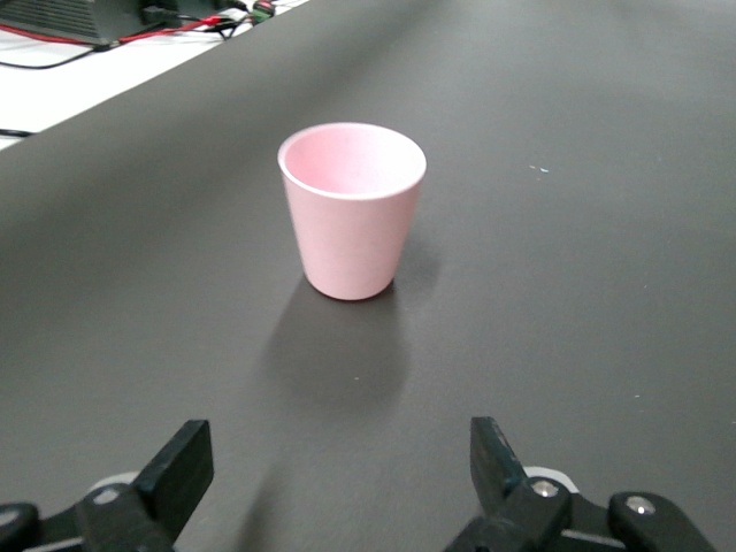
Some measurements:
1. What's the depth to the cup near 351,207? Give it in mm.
208 mm
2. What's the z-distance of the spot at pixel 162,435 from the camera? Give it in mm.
201 mm
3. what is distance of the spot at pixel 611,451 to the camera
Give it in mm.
207 mm
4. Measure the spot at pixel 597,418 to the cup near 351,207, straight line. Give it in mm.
159 mm
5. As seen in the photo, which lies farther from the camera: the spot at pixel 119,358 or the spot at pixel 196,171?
the spot at pixel 196,171
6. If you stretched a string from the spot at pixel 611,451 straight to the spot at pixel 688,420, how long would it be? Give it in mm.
49 mm
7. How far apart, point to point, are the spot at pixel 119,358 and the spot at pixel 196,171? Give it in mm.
185 mm
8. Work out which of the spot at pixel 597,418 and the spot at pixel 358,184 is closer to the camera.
the spot at pixel 597,418
